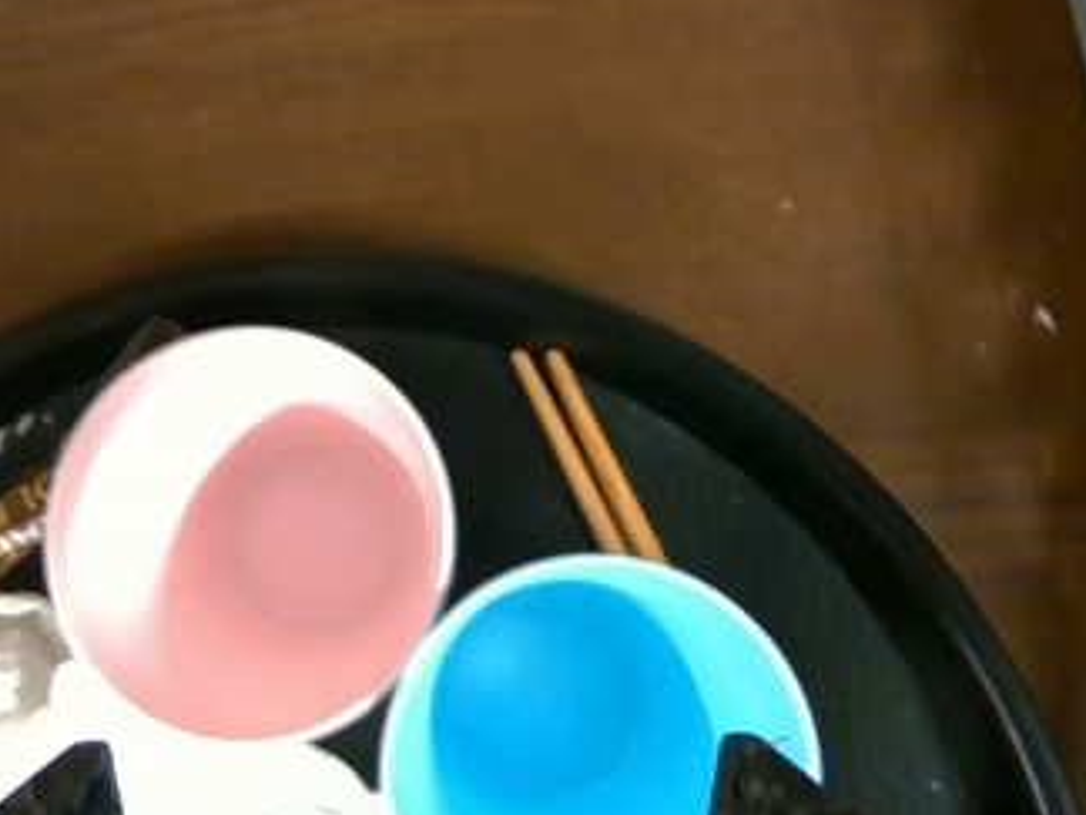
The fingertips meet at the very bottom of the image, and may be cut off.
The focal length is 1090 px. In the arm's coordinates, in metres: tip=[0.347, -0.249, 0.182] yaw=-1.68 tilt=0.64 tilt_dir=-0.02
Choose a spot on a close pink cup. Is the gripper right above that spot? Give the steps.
Close pink cup: at (246, 545)
Going straight down, the gripper lands at: (466, 680)
Gap right in the image ≈ -0.055 m
Gap up in the image ≈ 0.033 m
Image right, in the arm's axes = (cos(yaw), sin(yaw)) = (cos(-1.68), sin(-1.68)) = (-0.109, -0.994)
Image up, in the arm's axes = (-sin(yaw), cos(yaw)) = (0.994, -0.109)
Move = gap right × image right + gap up × image up = -0.055 × (-0.109, -0.994) + 0.033 × (0.994, -0.109) = (0.039, 0.051) m
Target = tip + move = (0.347, -0.249) + (0.039, 0.051) = (0.386, -0.198) m
Distance to move = √(0.039² + 0.051²) = 0.064 m
Lined up (within 0.02 m)? 0.064 ≥ 0.02, so no
